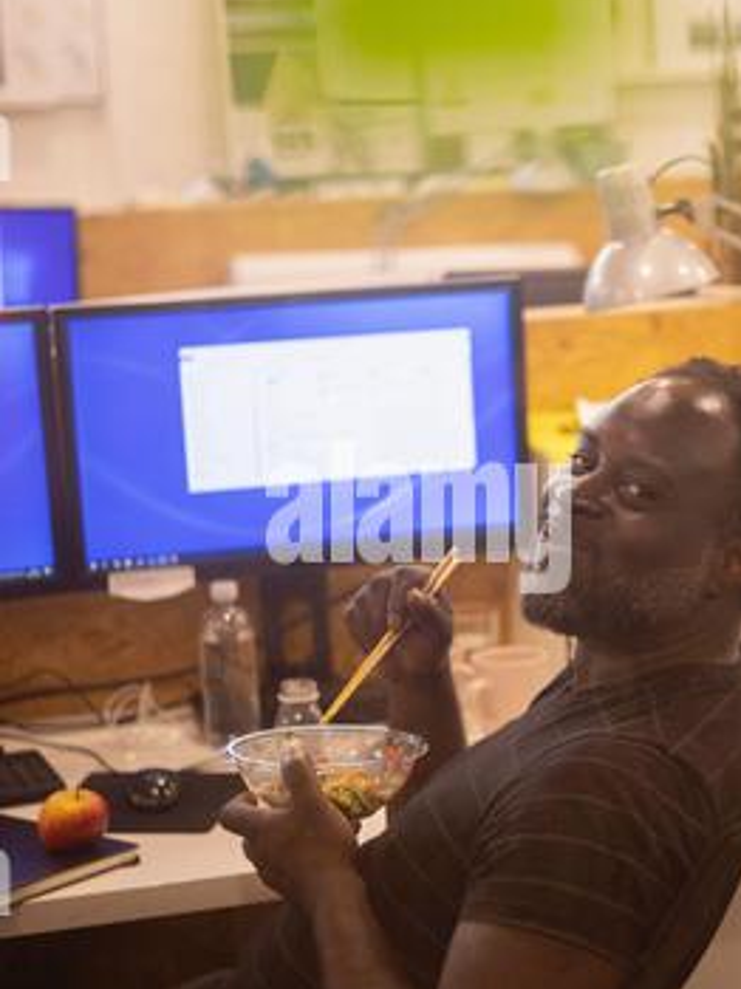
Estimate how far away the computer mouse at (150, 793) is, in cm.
180.3
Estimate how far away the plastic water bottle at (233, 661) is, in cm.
207.2
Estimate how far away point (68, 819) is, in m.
1.646
